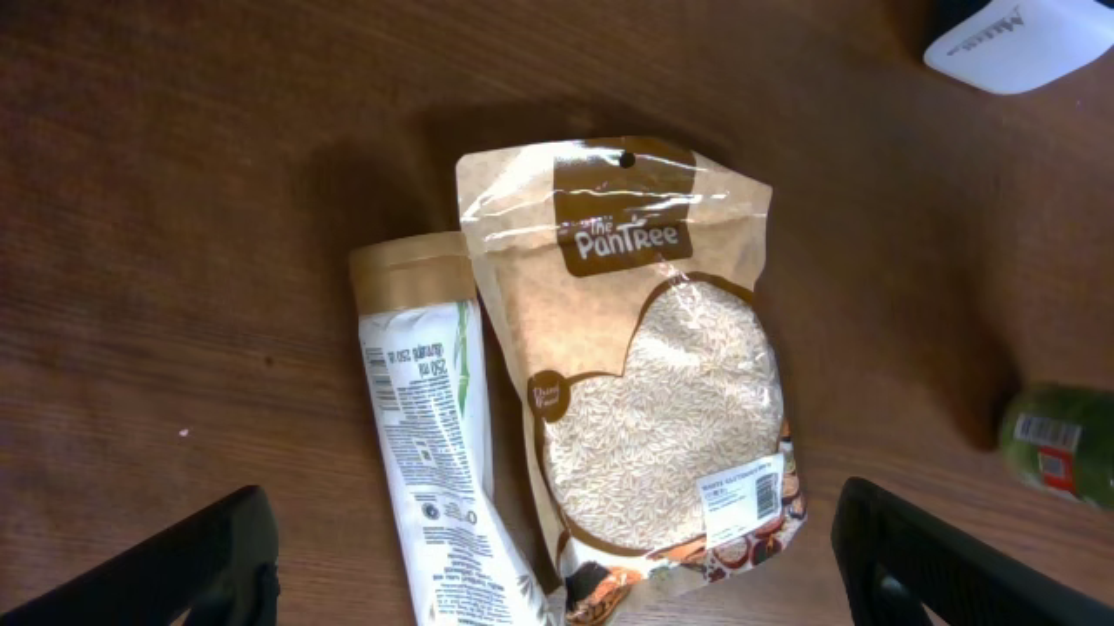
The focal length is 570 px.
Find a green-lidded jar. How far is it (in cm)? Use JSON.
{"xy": [1057, 425], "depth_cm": 31.8}
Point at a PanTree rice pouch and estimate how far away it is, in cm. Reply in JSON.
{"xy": [613, 225], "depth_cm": 27.3}
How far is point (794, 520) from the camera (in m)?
0.30
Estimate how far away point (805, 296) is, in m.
0.32
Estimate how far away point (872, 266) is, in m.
0.34
